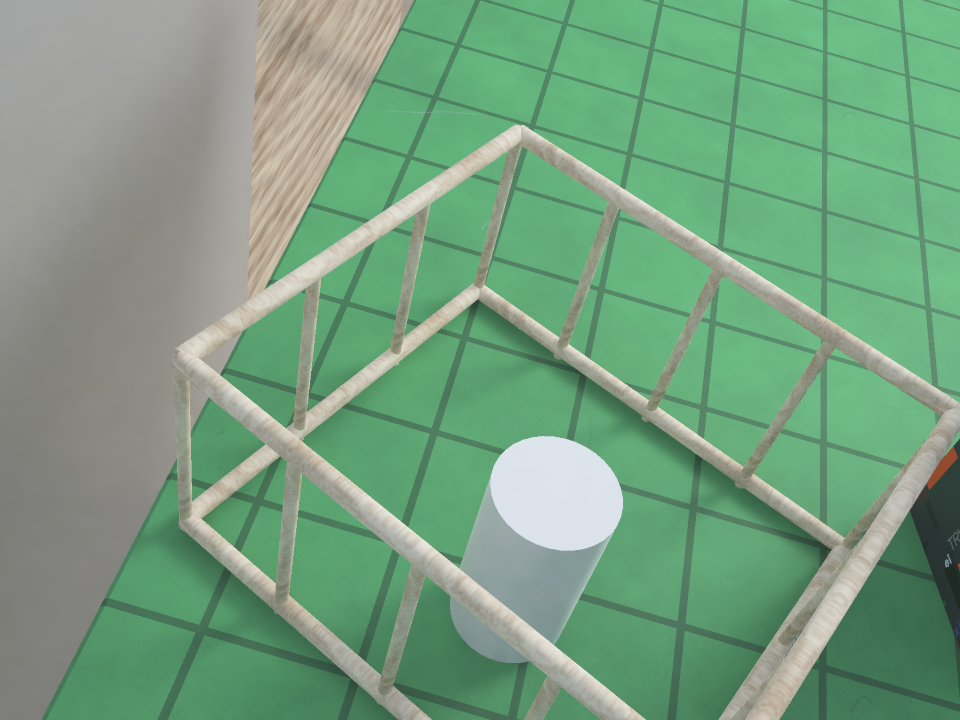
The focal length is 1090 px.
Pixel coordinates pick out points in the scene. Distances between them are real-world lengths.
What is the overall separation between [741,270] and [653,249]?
0.15 metres

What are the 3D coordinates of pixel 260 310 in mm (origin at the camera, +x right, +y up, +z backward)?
(-67, 15, -335)

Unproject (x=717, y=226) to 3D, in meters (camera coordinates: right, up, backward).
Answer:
(0.120, 0.068, -0.553)

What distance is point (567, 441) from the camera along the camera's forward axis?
34.7cm

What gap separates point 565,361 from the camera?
1.543 ft

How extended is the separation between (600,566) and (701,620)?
4.1cm

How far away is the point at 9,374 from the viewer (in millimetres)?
719

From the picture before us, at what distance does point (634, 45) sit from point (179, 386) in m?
0.42

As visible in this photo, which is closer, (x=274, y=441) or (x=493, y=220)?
(x=274, y=441)

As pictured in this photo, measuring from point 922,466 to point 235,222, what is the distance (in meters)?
0.93

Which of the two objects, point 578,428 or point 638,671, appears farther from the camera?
point 578,428

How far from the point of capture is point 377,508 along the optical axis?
0.967 ft

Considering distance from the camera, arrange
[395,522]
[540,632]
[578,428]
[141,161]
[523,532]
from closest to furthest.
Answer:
[395,522] → [523,532] → [540,632] → [578,428] → [141,161]

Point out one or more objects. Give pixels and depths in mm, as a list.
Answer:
- cylinder (538, 538): 322 mm

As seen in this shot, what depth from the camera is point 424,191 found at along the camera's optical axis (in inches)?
15.07

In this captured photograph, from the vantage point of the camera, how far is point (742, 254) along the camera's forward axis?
542 millimetres

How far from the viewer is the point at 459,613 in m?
0.38

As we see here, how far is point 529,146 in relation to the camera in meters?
0.42
